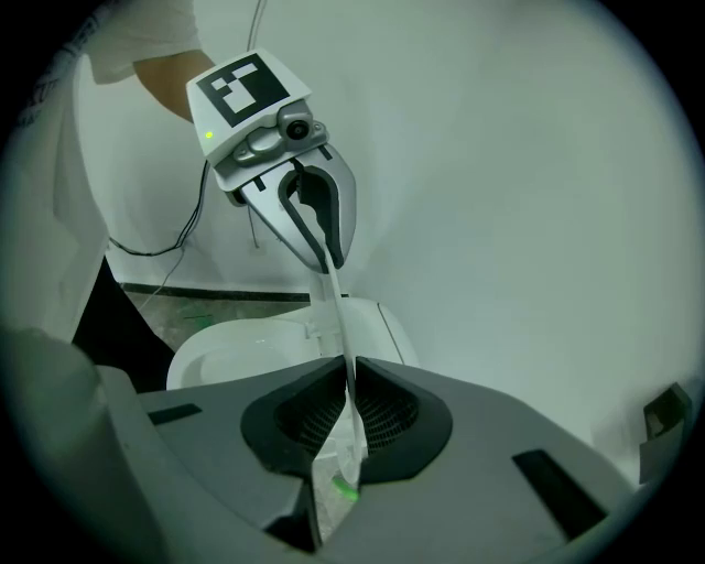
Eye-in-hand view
Which is at less depth: pixel x=494, y=175 or pixel x=333, y=193?
Answer: Pixel x=333, y=193 is closer to the camera.
Quick one: depth of pixel x=280, y=347?
Answer: Estimated at 16 inches.
Estimate how far from the lens pixel x=368, y=212 is.
Answer: I'd say 28 inches.
